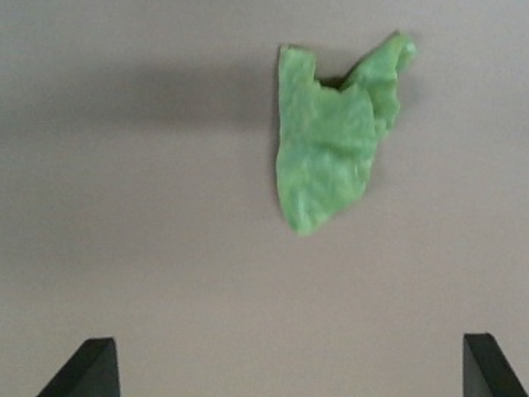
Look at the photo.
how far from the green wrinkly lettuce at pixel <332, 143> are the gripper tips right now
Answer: 184 mm.
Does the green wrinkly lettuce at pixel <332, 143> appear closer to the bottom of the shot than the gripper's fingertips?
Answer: No.
